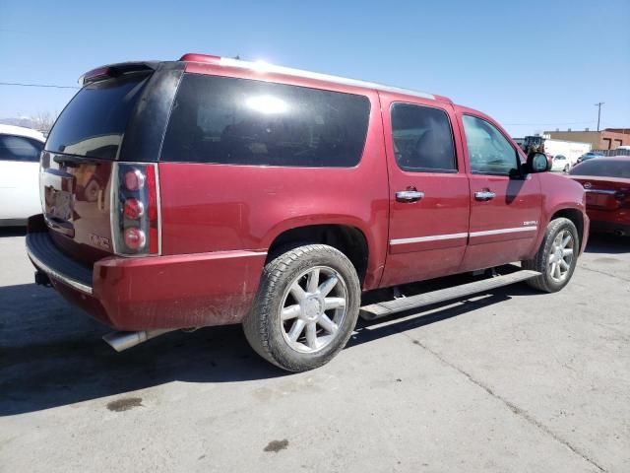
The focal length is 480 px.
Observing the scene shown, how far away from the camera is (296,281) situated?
303 cm

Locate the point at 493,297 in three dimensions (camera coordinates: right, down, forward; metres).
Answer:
(1.90, 0.64, 5.09)

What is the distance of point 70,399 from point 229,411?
0.95m

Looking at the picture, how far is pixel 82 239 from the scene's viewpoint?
9.11 ft

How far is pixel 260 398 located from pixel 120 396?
2.72 ft

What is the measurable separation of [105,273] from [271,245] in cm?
103

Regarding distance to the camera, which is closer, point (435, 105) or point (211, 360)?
point (211, 360)

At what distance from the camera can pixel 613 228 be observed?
7.60 m

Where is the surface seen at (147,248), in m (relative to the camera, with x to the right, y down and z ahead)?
(-0.86, 0.06, 2.46)

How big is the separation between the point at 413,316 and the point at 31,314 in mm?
3323

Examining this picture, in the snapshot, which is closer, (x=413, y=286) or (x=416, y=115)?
(x=416, y=115)

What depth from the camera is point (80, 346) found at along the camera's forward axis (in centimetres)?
350

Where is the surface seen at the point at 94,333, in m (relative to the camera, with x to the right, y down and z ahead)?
(-1.72, 0.76, 3.73)

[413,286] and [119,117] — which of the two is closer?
[119,117]

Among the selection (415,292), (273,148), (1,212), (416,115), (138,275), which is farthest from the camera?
(1,212)

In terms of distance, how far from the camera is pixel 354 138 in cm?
331

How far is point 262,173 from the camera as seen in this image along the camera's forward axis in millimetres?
2789

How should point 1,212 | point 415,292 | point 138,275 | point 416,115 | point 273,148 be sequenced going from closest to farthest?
1. point 138,275
2. point 273,148
3. point 416,115
4. point 415,292
5. point 1,212

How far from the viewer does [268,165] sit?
112 inches

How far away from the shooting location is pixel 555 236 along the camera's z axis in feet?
16.6

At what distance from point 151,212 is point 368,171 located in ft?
5.03

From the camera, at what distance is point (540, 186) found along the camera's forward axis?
4.77 metres

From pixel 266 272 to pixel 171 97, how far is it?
3.71 feet
